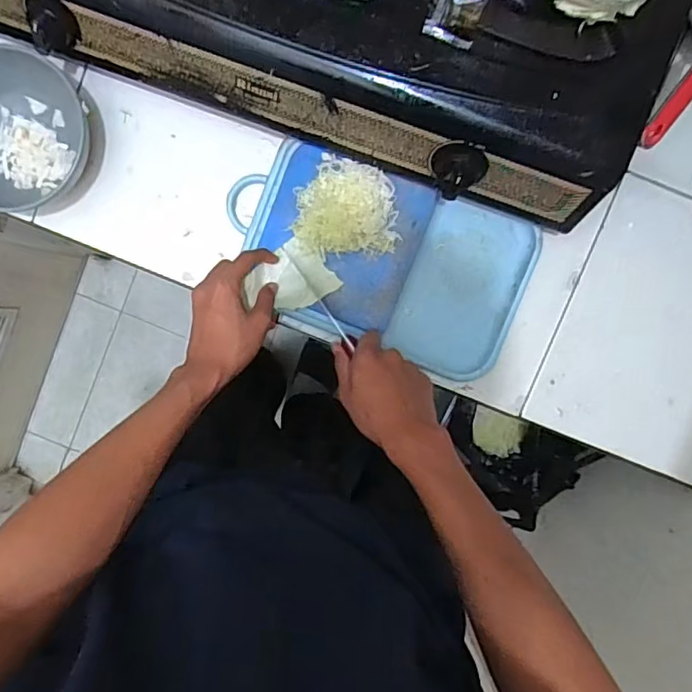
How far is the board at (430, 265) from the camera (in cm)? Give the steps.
Edges: (255, 211), (516, 311)
Real size ≈ 30.5 cm
Apparent size = √((516 - 255)² + (311 - 211)²) = 280 px
Focal length ≈ 560 px
Distance = focal length · real size / apparent size = 560 · 30.5 / 280 = 61.0 cm
